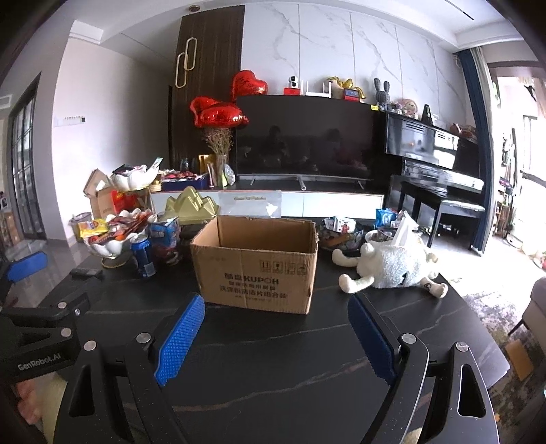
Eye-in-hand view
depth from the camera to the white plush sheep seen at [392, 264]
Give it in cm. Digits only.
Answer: 44.5
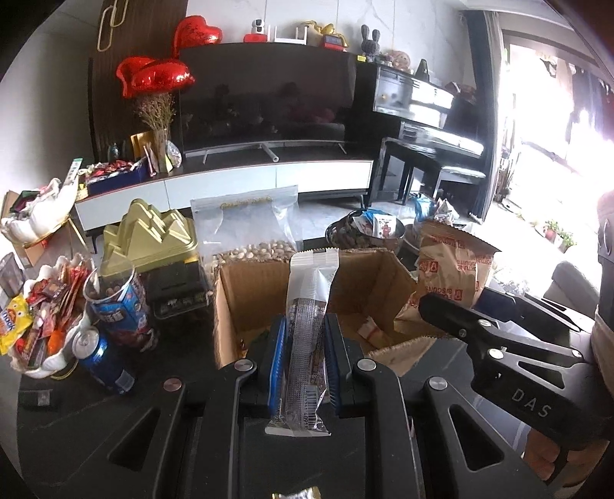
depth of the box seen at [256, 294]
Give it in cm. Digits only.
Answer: 31.3
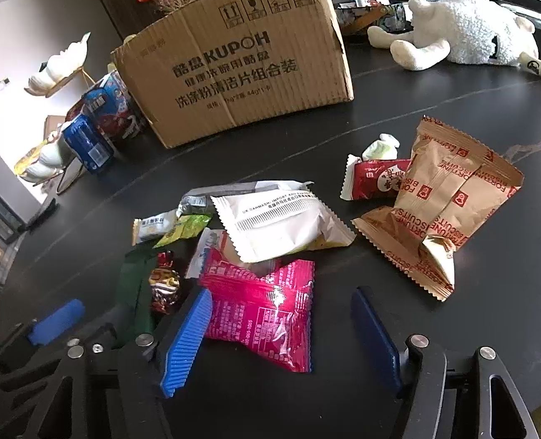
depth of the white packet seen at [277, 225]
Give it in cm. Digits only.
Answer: 12.9
